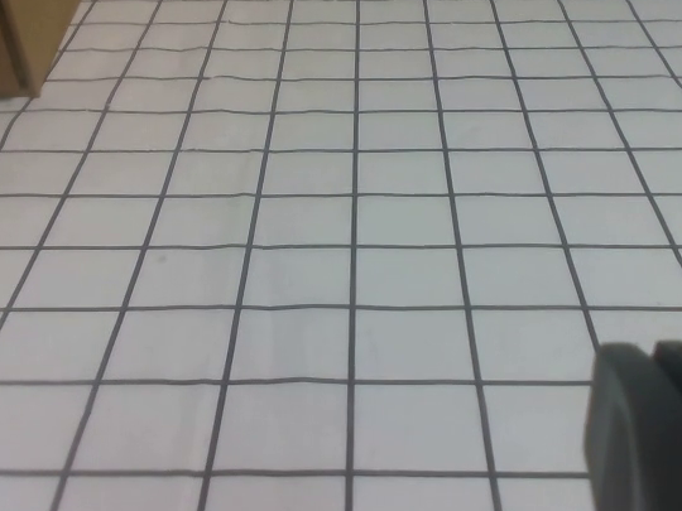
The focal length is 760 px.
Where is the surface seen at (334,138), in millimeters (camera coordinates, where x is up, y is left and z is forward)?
(63, 4, 409)

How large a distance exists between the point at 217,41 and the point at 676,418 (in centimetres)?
45.9

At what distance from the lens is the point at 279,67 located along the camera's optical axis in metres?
0.470

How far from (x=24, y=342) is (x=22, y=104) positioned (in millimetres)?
193

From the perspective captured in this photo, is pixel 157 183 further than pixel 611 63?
No

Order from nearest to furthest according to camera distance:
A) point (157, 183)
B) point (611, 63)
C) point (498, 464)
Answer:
point (498, 464) < point (157, 183) < point (611, 63)

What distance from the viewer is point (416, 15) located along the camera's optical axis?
52.1 cm

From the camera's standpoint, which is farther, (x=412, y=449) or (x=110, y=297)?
(x=110, y=297)

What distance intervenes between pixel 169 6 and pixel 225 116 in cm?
15.9

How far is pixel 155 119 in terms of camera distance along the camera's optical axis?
426 mm

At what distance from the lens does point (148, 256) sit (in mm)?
339

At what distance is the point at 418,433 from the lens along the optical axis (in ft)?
0.869

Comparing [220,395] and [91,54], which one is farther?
[91,54]

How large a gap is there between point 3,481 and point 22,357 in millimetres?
55

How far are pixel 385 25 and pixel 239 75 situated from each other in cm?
11.2

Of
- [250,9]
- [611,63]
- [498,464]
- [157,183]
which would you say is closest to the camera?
[498,464]

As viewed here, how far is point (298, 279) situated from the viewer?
0.326 meters

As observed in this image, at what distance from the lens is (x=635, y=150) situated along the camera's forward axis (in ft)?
1.287

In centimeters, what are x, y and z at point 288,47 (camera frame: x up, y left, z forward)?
(13.4, 3.4, 49.1)

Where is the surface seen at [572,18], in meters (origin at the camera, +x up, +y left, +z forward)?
(0.160, -0.155, 0.512)

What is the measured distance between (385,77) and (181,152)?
0.134 meters

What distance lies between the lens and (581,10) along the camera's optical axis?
521 millimetres

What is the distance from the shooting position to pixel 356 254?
337mm
